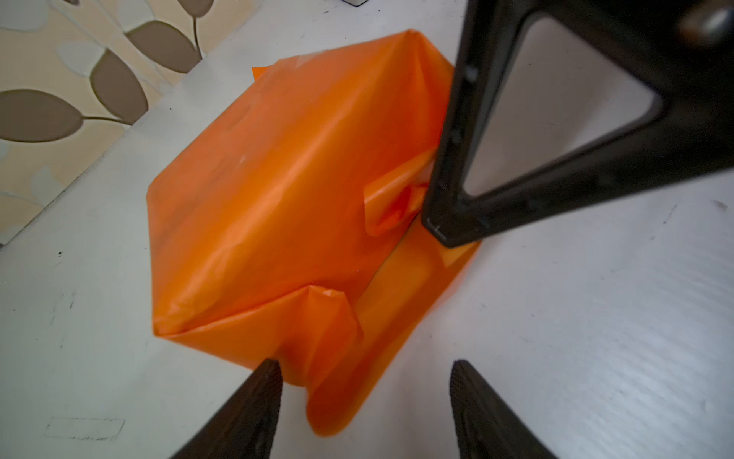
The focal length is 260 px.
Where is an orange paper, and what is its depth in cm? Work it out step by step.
Pixel: (296, 273)
Opposite edges: (212, 354), (436, 50)
Size in the image = √((436 − 212)² + (354 − 50)²) = 378 px
Real size ≈ 14.1 cm
Depth = focal length × real size / size in the image = 260 × 14.1 / 378 = 9.7 cm
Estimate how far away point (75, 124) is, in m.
0.431
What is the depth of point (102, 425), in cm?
19.1
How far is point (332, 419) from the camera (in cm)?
14.1
